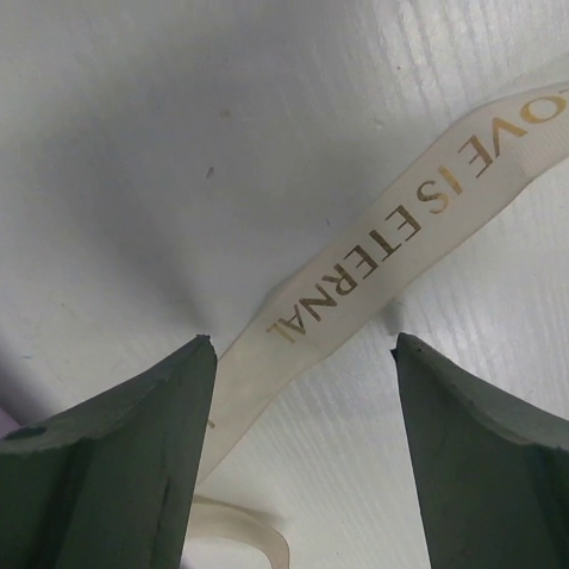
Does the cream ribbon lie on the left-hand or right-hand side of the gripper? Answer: I'd say right.
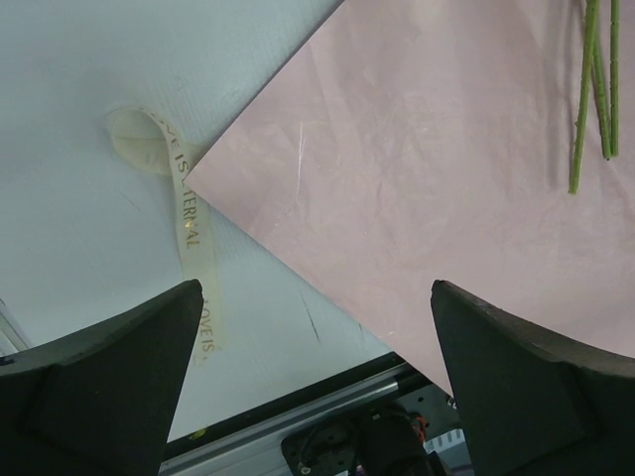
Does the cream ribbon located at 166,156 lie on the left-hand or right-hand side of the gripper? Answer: I'd say left.
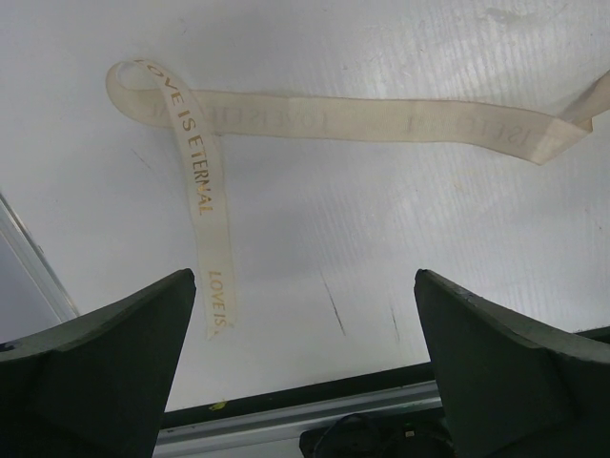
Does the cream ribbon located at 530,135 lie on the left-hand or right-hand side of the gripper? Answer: I'd say right.
